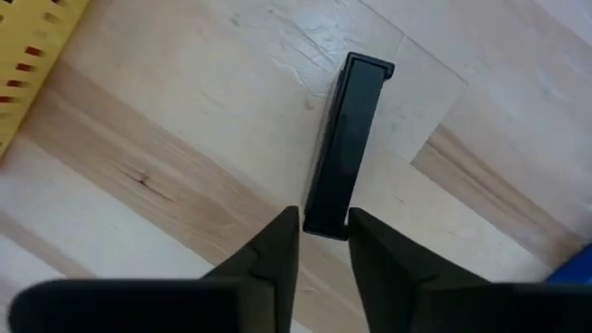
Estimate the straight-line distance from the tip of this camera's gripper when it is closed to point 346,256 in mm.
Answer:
35

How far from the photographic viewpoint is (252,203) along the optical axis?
0.131 meters

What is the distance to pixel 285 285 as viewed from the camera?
7.0 cm

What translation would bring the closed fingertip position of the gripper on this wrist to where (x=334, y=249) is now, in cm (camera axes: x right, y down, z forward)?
(0.6, 1.7, 2.4)

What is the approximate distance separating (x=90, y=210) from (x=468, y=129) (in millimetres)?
170

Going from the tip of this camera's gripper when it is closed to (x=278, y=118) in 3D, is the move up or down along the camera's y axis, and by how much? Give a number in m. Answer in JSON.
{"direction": "up", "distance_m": 0.040}

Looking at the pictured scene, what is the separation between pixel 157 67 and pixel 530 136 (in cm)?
16.4

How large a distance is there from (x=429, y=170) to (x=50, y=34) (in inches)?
6.36

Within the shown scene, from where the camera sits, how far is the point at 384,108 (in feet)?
0.419

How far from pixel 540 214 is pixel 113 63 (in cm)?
19.9

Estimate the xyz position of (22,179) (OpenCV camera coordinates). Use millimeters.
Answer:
(-122, 5, 131)

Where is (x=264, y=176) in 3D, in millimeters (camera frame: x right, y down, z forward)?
(-14, 3, 130)

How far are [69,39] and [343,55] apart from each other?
116mm

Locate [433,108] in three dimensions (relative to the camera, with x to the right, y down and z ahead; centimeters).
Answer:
(5.9, -2.6, 12.8)

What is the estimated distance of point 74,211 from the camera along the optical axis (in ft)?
0.434

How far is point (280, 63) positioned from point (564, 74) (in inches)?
4.78

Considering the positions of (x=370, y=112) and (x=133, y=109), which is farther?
(x=133, y=109)

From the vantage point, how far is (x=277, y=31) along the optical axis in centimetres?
12.5

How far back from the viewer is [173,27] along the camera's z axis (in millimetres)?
125

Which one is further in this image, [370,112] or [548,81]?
[548,81]

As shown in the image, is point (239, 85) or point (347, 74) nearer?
point (347, 74)

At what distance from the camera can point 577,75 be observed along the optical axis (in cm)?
12.7

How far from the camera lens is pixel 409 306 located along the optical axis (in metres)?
0.060

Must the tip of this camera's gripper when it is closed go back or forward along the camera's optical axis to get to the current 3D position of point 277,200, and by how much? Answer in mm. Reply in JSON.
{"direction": "forward", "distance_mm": 22}

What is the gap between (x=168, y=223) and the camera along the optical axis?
0.433 ft
